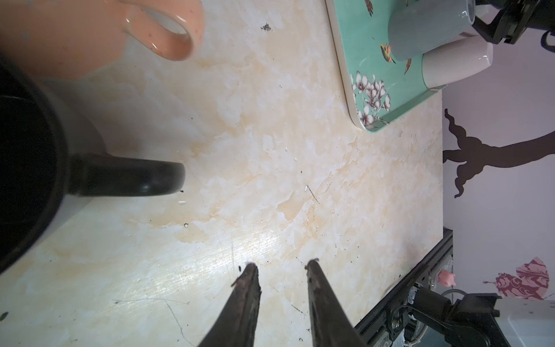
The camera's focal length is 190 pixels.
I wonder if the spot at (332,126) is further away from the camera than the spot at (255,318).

yes

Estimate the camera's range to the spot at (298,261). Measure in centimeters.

The depth is 24.7 cm.

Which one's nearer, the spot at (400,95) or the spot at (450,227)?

Should be the spot at (400,95).

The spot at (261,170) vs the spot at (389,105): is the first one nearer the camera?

yes

